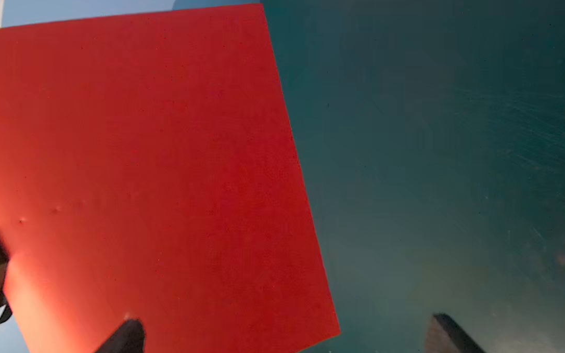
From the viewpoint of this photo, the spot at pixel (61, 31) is 15.1 cm away.
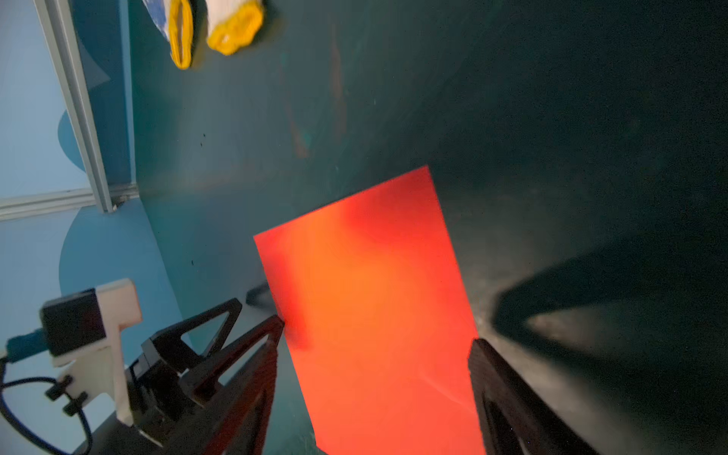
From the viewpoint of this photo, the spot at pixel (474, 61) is 8.4 cm away.
